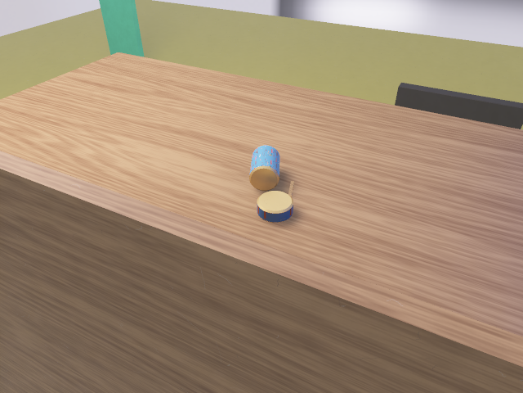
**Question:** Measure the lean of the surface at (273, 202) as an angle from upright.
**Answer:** 90 degrees

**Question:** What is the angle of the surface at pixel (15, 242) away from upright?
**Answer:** 0 degrees

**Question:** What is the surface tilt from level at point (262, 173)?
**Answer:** 90 degrees

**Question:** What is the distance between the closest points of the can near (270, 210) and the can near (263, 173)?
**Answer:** 38 millimetres

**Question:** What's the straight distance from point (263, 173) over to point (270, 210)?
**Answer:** 121 millimetres

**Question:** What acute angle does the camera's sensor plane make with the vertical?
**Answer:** 37 degrees

